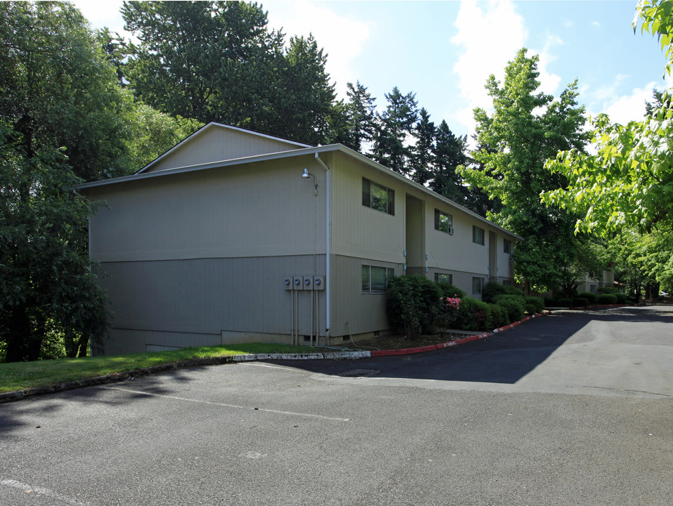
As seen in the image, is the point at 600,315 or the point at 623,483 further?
the point at 600,315

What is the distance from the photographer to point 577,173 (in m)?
8.02

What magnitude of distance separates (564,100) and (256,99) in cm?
2140

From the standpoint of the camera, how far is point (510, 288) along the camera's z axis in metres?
28.1

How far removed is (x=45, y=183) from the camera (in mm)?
15227

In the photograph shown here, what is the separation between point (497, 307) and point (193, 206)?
12.4 m

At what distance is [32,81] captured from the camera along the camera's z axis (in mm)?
19328

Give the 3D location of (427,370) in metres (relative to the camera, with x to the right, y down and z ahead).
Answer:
(1.92, 2.47, 10.30)

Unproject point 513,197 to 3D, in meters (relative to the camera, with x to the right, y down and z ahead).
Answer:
(12.14, -3.80, 33.72)

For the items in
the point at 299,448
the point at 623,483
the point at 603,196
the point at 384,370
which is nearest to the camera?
the point at 623,483

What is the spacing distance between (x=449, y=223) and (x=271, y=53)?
81.0 ft

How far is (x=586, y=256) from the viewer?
39500 mm

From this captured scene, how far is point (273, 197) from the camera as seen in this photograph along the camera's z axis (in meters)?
14.8

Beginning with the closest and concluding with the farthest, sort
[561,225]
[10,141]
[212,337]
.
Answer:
[212,337] < [10,141] < [561,225]

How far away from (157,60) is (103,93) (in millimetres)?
18975

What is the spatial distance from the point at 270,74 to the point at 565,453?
1476 inches

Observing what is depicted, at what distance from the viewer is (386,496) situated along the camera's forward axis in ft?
13.2

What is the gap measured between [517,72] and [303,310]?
90.9 ft

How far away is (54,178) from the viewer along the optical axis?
15.5m

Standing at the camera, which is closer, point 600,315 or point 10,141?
point 10,141

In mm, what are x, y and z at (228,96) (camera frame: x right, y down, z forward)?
(-7825, -11306, 35438)

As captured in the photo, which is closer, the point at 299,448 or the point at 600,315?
the point at 299,448

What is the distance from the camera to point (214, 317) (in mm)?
15641
